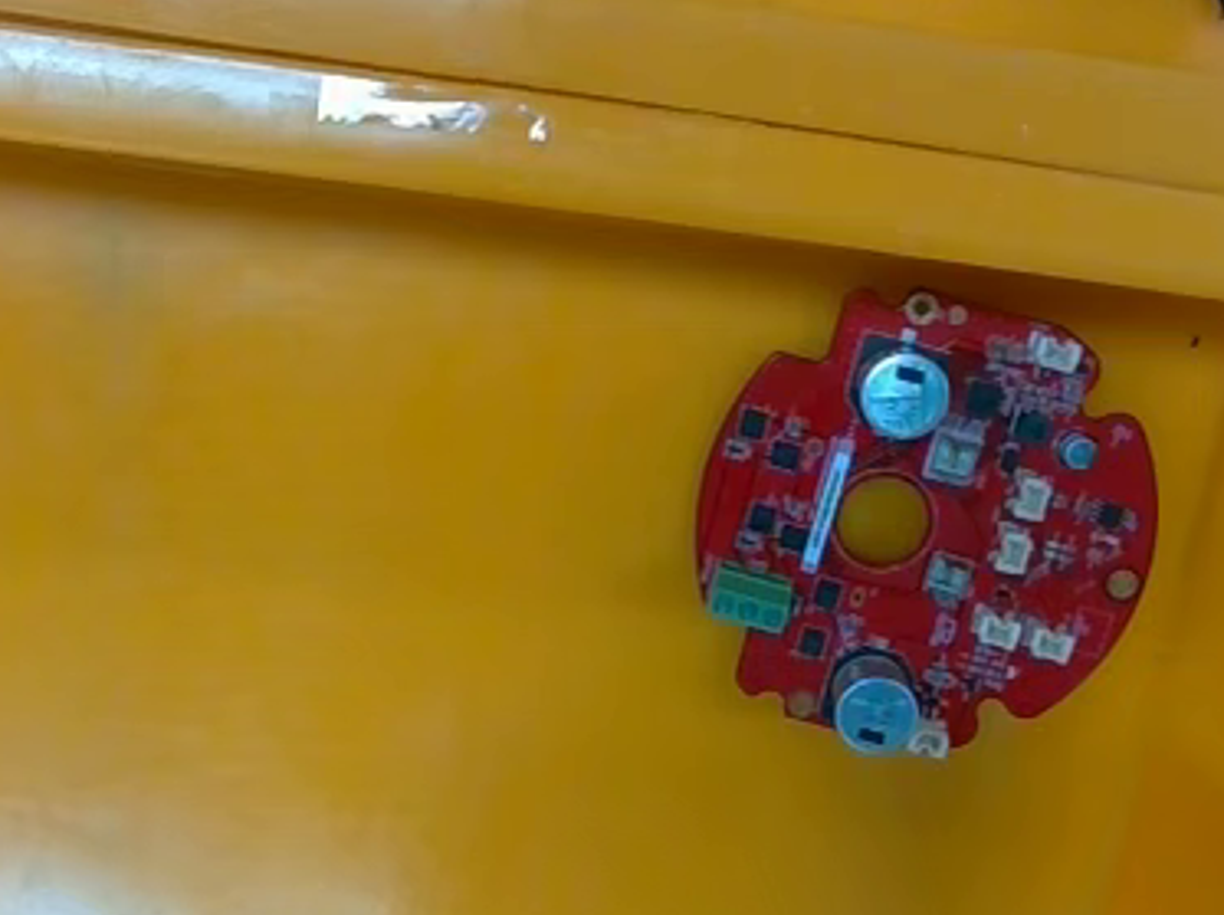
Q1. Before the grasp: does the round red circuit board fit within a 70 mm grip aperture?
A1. No

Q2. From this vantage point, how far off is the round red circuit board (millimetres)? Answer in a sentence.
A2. The range from the camera to the round red circuit board is 263 mm.

